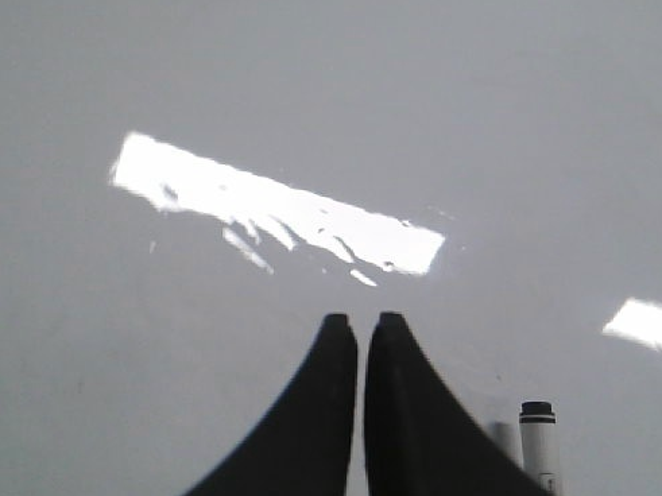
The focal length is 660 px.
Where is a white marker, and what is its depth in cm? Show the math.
Position in the image: (537, 421)
Opposite edges: (523, 451), (557, 448)
Span in the image = sqrt((557 - 523)**2 + (451 - 448)**2) = 34 px
Actual span ~ 1.4 cm
Depth = focal length * actual span / span in the image = 660 * 1.4 / 34 = 27.2 cm
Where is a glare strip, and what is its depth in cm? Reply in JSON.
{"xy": [654, 326], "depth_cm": 36.8}
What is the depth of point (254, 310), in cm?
26.0
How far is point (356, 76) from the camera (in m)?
0.33
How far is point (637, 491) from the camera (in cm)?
32.3
